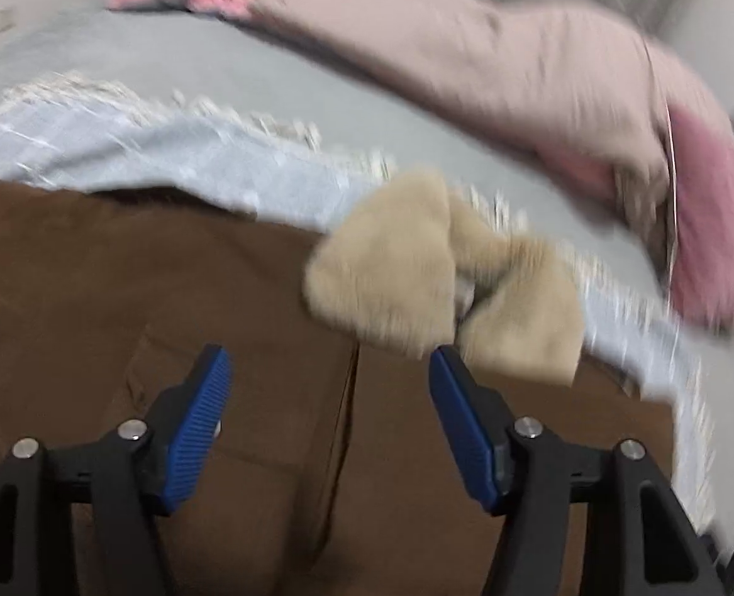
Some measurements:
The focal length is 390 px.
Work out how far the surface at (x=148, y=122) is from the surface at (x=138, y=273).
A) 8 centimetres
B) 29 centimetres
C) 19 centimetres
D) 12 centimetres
C)
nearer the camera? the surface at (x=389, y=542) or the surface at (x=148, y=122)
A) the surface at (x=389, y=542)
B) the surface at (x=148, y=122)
A)
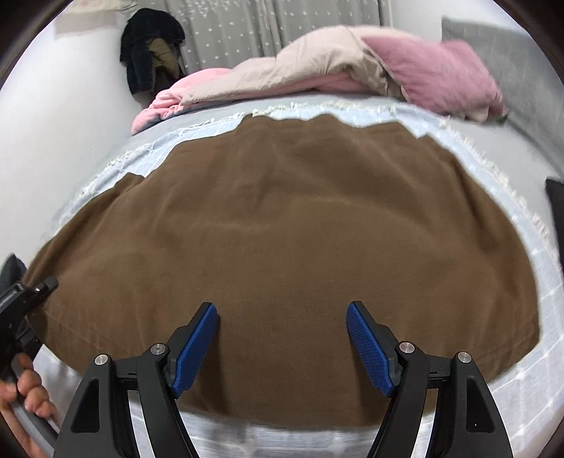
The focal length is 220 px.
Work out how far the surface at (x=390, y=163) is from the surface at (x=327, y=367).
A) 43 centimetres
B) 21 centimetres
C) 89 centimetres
B)
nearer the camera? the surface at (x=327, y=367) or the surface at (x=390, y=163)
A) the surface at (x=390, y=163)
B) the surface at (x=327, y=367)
B)
